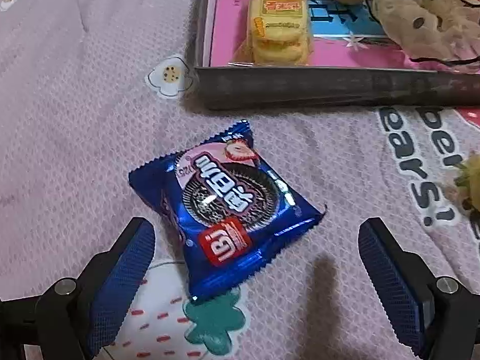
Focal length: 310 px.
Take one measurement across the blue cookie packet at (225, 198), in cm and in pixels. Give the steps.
Actual size: about 6.5 cm
Edge pixels: (197, 146), (263, 266)
Size in the image = sqrt((263 - 197)^2 + (266 - 146)^2) = 137 px
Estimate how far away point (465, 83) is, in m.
0.174
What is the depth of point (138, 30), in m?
0.221
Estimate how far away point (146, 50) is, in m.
0.210
